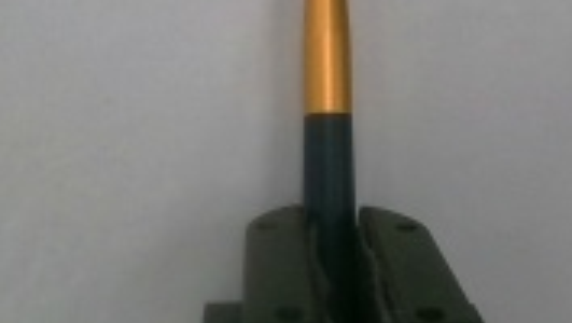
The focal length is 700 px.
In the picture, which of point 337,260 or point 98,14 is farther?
point 98,14

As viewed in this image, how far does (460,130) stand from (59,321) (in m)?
0.074

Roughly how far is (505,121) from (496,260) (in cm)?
2.4

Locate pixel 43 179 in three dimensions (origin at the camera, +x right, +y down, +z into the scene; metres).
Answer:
(-0.039, 0.003, 0.110)

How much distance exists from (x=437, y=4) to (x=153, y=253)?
0.065 metres

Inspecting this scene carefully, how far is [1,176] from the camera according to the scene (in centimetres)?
11.0

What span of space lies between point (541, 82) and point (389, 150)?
31 millimetres

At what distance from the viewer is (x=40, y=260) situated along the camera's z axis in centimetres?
10.8

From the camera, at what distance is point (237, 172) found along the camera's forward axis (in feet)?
0.379

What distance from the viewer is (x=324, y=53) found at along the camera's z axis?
108mm

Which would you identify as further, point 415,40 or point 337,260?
point 415,40

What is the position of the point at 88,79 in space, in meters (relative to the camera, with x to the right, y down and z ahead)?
(-0.032, -0.013, 0.114)

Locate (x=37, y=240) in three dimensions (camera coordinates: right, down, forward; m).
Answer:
(-0.039, 0.013, 0.109)

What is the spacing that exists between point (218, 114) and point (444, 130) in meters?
0.039

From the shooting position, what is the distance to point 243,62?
0.390 ft

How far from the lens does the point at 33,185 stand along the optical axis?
0.361 ft

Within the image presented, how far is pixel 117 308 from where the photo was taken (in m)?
0.109

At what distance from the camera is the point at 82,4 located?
0.116 meters

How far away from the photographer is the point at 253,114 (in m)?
0.118

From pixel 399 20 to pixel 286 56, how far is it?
2.1cm
